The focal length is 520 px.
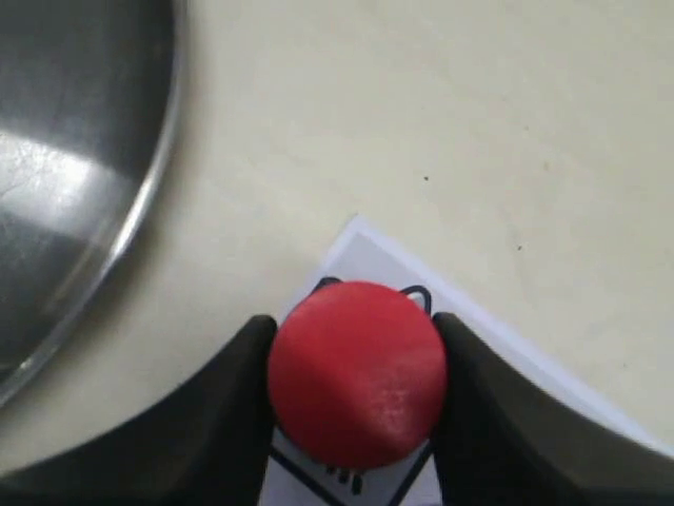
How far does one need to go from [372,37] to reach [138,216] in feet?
0.31

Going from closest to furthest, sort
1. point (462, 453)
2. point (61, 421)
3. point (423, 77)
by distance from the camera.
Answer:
point (462, 453) → point (61, 421) → point (423, 77)

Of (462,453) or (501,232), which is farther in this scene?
(501,232)

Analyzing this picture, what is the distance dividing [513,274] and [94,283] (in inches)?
4.69

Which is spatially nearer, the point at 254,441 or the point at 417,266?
the point at 254,441

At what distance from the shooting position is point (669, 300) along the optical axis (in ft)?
0.52

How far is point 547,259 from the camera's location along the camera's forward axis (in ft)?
0.52

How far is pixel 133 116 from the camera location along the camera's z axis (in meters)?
0.15

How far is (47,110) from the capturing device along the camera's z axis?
0.516 ft

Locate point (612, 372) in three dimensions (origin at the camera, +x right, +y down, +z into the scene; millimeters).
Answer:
(80, 41, 152)

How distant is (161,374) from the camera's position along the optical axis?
0.481 ft

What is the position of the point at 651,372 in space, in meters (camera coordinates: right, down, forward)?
(0.092, 0.041, 0.153)

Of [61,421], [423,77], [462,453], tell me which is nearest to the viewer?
[462,453]

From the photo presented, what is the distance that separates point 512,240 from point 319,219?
2.34 inches

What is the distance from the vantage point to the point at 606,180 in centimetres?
16.5

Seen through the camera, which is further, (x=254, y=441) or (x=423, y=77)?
(x=423, y=77)

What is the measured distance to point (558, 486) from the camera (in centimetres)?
5.4

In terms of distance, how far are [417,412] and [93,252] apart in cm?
10.0

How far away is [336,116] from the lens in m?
0.17

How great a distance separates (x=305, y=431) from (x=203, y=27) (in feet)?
0.44

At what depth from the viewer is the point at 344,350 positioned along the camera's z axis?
3.72 inches

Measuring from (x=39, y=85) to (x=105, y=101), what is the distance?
0.069 feet

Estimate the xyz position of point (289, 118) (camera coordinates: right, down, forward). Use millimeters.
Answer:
(-15, -36, 165)
